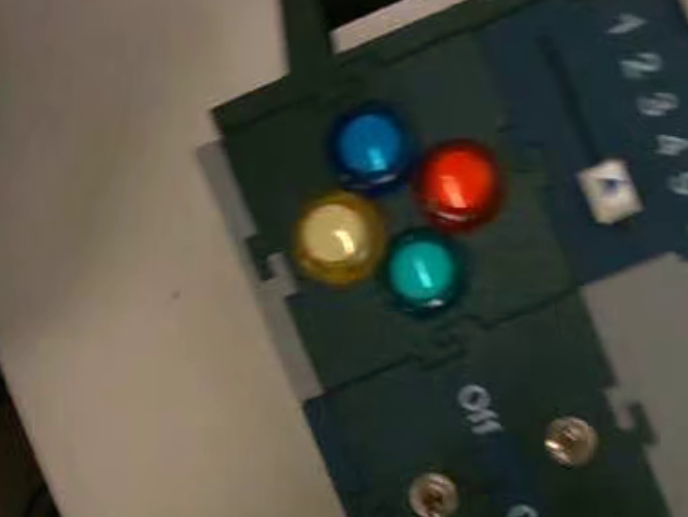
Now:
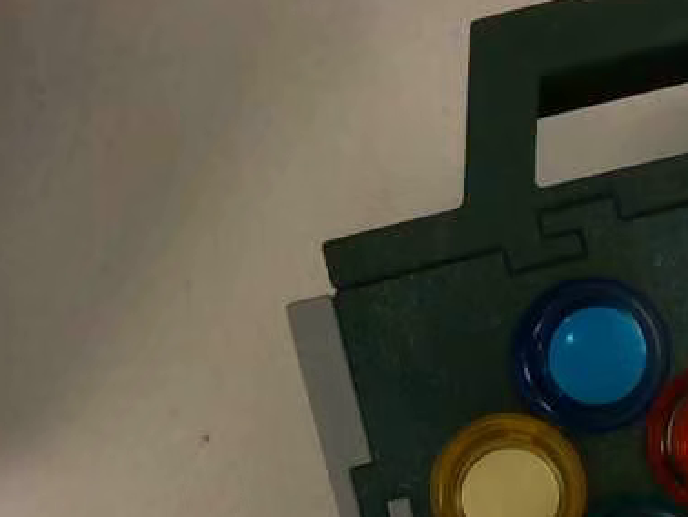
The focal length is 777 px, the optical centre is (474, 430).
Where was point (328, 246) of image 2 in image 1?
[215, 111]
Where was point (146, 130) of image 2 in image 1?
[109, 92]
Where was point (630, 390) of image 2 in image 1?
[397, 164]
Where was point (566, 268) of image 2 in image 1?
[352, 101]
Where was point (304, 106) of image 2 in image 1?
[211, 59]
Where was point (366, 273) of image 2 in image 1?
[238, 123]
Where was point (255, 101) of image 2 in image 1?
[178, 61]
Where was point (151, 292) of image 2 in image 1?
[127, 200]
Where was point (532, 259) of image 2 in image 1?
[331, 99]
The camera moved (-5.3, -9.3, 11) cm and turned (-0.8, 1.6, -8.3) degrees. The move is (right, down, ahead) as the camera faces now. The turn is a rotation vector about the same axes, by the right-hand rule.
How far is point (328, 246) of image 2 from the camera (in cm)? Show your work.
Match in image 1: (215, 111)
Lens distortion: small
With the camera's turn undone = (215, 111) rotated by (0.8, -1.6, 8.3) degrees = (240, 59)
Parallax in y = 59 - 246 = -187 px
Pixels from centre = 59 - 430 = -371 px
Depth = (focal length × move down - pixels from centre × move ahead) / parallax = (777 × (-9.3) - (-371) × 11) / (-187) = (-7226.1 - (-4081)) / (-187) = -3145.1 / (-187) = 16.8 cm
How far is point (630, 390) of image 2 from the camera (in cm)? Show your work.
Match in image 1: (397, 164)
Lens distortion: small
With the camera's turn undone = (397, 164) rotated by (0.8, -1.6, 8.3) degrees = (415, 141)
Parallax in y = 141 - 390 = -249 px
Pixels from centre = 141 - 430 = -289 px
Depth = (focal length × move down - pixels from centre × move ahead) / parallax = (777 × (-9.3) - (-289) × 11) / (-249) = (-7226.1 - (-3179)) / (-249) = -4047.1 / (-249) = 16.3 cm
